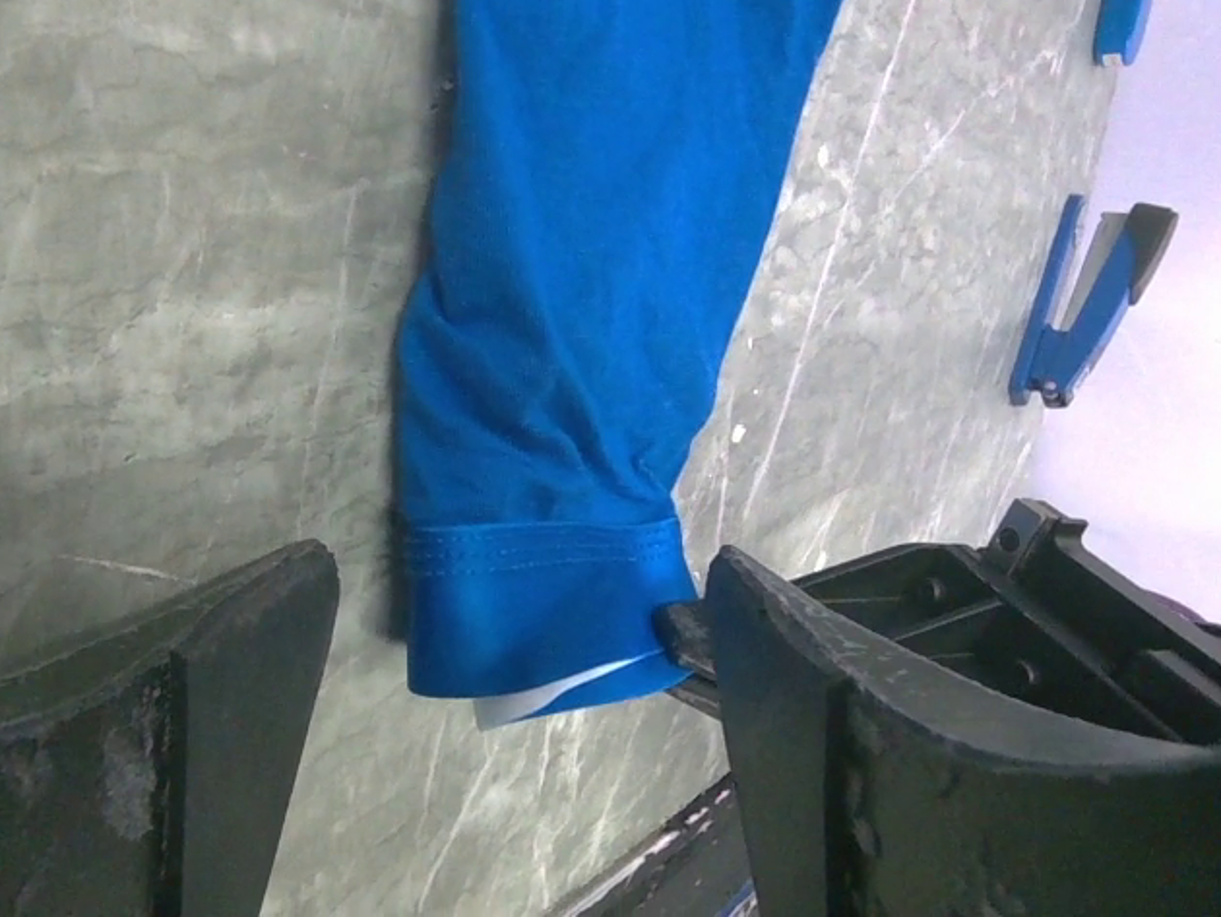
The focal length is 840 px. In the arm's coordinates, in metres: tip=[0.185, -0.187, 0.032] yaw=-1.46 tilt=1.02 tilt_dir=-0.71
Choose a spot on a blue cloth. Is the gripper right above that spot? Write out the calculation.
Blue cloth: pixel (628, 84)
Going straight down, the gripper lands at: (460, 538)
Error right in the image ≈ 0.047 m
Error up in the image ≈ 0.084 m
Image right, in the arm's axes = (cos(yaw), sin(yaw)) = (cos(-1.46), sin(-1.46)) = (0.111, -0.994)
Image up, in the arm's axes = (-sin(yaw), cos(yaw)) = (0.994, 0.111)
Move = error right · image right + error up · image up = 0.047 · (0.111, -0.994) + 0.084 · (0.994, 0.111) = (0.089, -0.037) m
New position = tip + move = (0.185, -0.187) + (0.089, -0.037) = (0.274, -0.224) m
Length of the move = √(0.089² + (-0.037)²) = 0.096 m
Lined up (within 0.02 m)? 0.096 ≥ 0.02, so no
